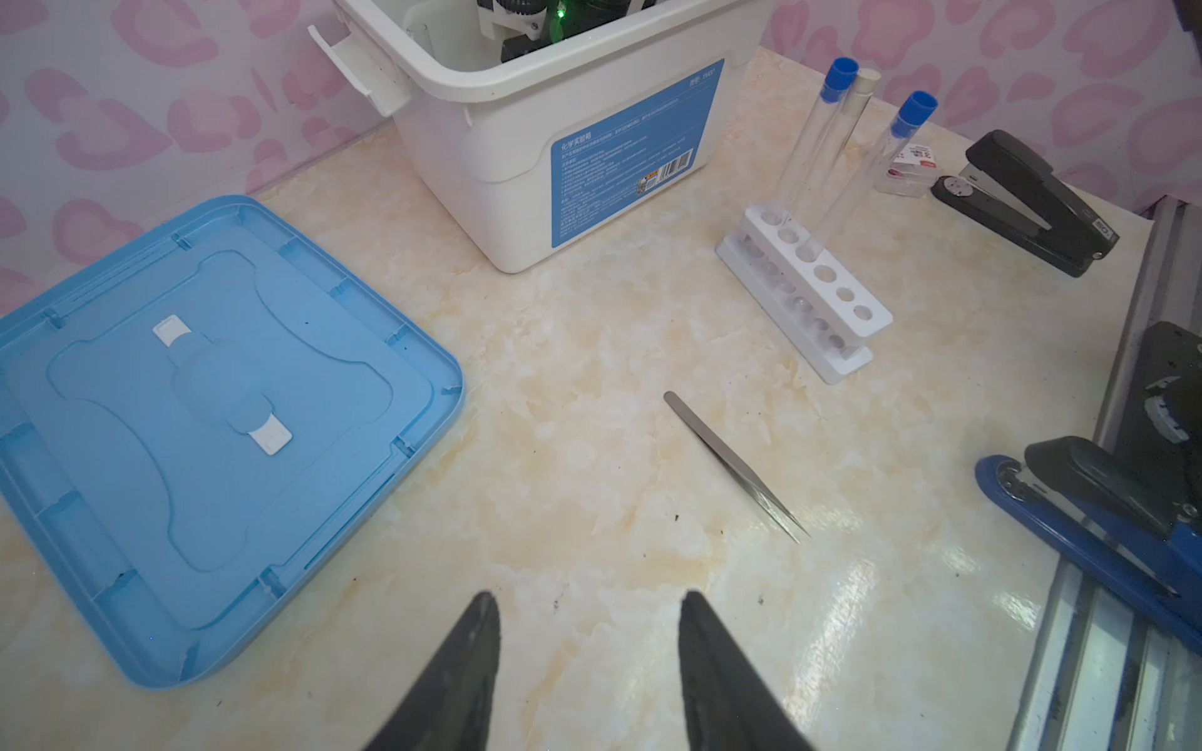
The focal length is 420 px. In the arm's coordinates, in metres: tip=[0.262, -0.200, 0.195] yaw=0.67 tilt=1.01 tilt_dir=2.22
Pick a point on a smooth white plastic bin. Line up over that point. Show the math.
Smooth white plastic bin: at (495, 163)
Where the gripper would land: (574, 636)
Gap right in the picture ≈ -0.053 m
Gap up in the picture ≈ 0.252 m
Picture right, in the arm's axes = (cos(yaw), sin(yaw)) = (cos(0.67), sin(0.67)) = (0.784, 0.621)
Picture up, in the arm's axes = (-sin(yaw), cos(yaw)) = (-0.621, 0.784)
Move = gap right · picture right + gap up · picture up = -0.053 · (0.784, 0.621) + 0.252 · (-0.621, 0.784) = (-0.198, 0.165) m
Target = tip + move = (0.262, -0.200) + (-0.198, 0.165) = (0.064, -0.035) m
Length of the move = √((-0.198)² + 0.165²) = 0.258 m
Already lined up (within 0.02 m)? 0.258 ≥ 0.02, so no
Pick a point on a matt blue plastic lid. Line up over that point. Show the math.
Matt blue plastic lid: at (130, 487)
Where the gripper would land: (574, 636)
Gap right in the picture ≈ -0.301 m
Gap up in the picture ≈ 0.085 m
Picture right, in the arm's axes = (cos(yaw), sin(yaw)) = (cos(0.67), sin(0.67)) = (0.784, 0.621)
Picture up, in the arm's axes = (-sin(yaw), cos(yaw)) = (-0.621, 0.784)
Move = gap right · picture right + gap up · picture up = -0.301 · (0.784, 0.621) + 0.085 · (-0.621, 0.784) = (-0.289, -0.120) m
Target = tip + move = (0.262, -0.200) + (-0.289, -0.120) = (-0.027, -0.320) m
Length of the move = √((-0.289)² + (-0.120)²) = 0.313 m
Already lined up (within 0.02 m)? 0.313 ≥ 0.02, so no
